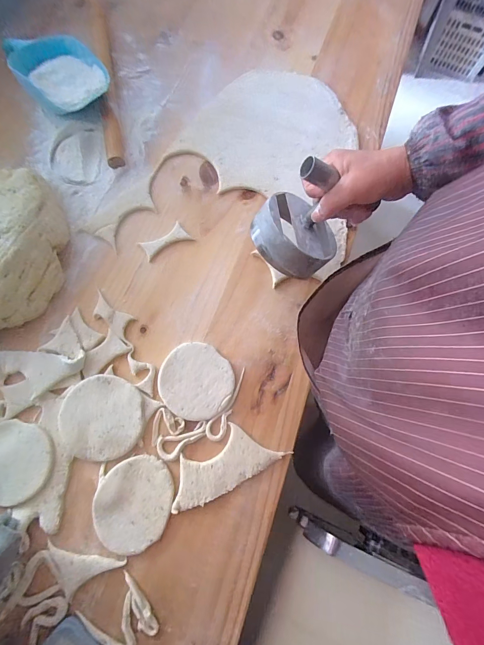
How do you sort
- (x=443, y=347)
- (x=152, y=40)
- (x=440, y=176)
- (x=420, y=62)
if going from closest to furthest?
(x=443, y=347)
(x=440, y=176)
(x=152, y=40)
(x=420, y=62)

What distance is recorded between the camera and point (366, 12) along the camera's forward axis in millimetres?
718

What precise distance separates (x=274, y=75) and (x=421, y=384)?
68.8cm

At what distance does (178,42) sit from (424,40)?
188.2 cm

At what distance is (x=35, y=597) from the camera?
39.0cm

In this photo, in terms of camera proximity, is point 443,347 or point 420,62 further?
point 420,62

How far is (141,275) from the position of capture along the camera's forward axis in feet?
1.670

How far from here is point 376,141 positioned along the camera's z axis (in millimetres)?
611

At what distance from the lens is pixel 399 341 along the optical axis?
224 millimetres

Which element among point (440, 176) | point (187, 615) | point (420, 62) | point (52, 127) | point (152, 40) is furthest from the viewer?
point (420, 62)

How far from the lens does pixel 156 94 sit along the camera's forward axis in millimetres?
612

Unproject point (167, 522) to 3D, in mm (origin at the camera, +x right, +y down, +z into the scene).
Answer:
(-97, 259, 412)

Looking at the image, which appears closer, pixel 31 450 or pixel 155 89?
pixel 31 450

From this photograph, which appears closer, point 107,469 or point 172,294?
point 107,469

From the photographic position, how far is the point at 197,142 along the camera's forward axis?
22.73 inches

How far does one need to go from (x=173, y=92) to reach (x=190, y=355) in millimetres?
515

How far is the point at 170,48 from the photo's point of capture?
648mm

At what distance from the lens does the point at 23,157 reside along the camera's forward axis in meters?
0.575

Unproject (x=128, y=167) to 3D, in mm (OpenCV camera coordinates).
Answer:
(-200, -274, 562)

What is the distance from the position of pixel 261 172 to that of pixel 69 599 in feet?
2.228

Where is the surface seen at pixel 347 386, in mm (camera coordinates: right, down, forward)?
(96, 58, 288)

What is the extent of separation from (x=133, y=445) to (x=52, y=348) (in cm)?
18.3

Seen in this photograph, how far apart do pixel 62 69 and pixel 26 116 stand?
0.108m
